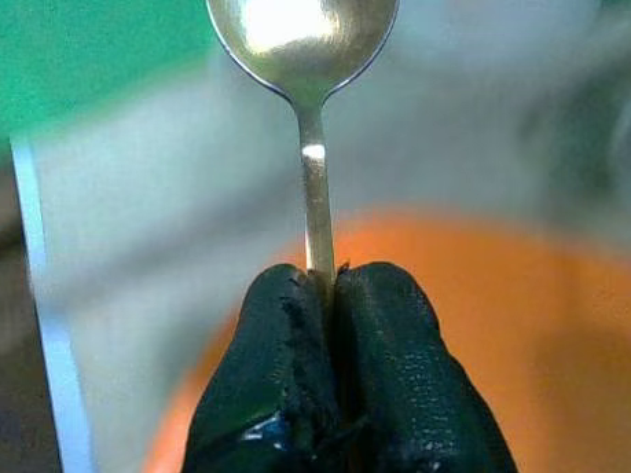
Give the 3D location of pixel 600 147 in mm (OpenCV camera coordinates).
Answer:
(118, -37, 238)

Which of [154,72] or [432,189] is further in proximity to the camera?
[154,72]

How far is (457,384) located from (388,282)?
2.3cm

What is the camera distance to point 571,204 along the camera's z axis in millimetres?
225

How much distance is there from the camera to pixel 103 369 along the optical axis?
0.705 ft

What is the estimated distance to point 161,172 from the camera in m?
0.29

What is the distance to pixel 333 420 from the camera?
0.214 ft

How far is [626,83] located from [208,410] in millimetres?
259

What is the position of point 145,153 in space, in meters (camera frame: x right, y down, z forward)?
(-0.093, -0.045, 0.302)

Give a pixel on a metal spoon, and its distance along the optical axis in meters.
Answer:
(303, 0), 0.118 meters

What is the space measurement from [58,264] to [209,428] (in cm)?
22.4

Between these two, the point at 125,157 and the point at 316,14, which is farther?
the point at 125,157

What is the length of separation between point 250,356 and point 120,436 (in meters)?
0.15

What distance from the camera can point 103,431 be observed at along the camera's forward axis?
0.647ft

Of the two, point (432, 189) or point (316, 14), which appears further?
point (432, 189)

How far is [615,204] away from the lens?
0.719ft

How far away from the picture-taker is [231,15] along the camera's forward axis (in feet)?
0.39

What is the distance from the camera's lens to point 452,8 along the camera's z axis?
251 millimetres
